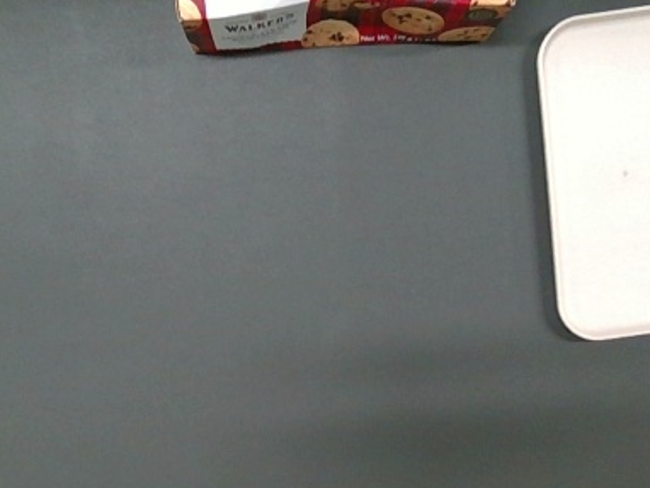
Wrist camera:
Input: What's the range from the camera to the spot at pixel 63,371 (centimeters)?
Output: 54.7
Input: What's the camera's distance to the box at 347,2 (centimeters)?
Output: 48.6
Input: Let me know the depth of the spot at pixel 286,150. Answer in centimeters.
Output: 55.0
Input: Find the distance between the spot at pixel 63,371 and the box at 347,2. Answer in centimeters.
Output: 37.6
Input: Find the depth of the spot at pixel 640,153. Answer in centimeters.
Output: 56.6
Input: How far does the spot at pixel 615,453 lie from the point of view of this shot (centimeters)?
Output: 58.2
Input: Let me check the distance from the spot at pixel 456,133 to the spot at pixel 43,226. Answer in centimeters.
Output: 35.2
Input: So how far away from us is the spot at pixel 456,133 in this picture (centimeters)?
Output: 55.8
